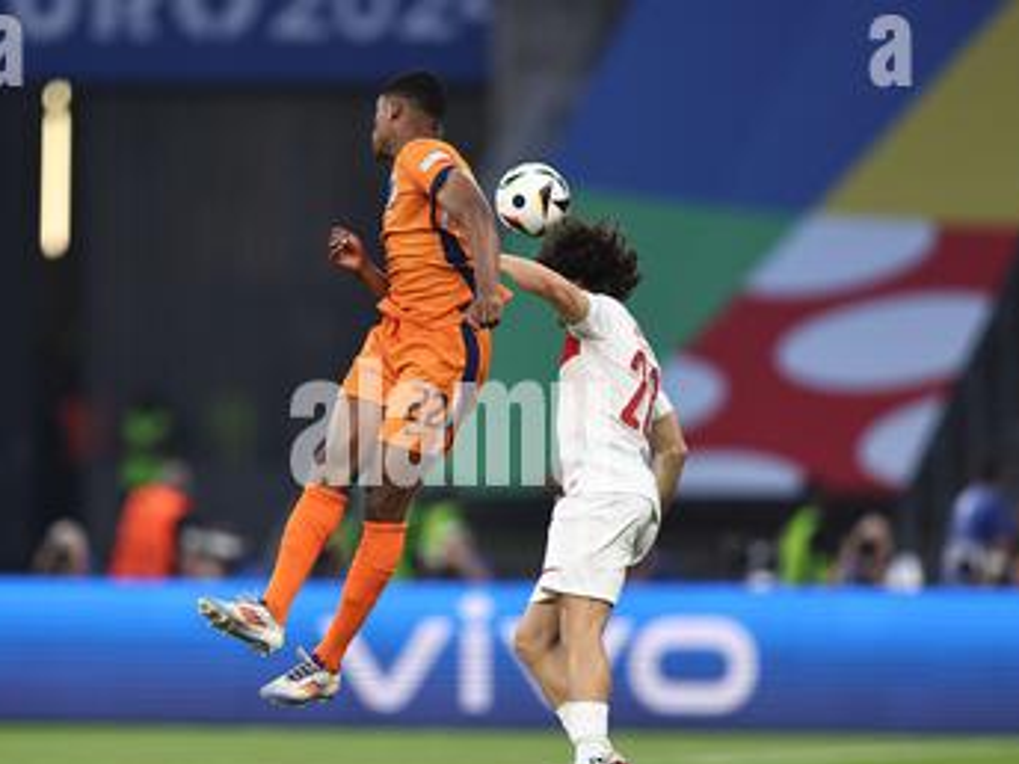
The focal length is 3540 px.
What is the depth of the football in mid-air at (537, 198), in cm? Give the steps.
Endpoints: (494, 198), (572, 198)
Physical size ≈ 28.9 cm
Apparent size = 572 − 494 = 78 px
Distance from the camera = focal length × physical size ÷ apparent size = 3540 × 28.9 ÷ 78 = 1311.6 cm
